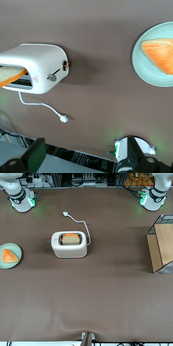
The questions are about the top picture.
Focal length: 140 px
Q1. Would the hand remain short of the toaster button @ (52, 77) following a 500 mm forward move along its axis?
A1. no

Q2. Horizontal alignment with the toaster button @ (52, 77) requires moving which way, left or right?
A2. left

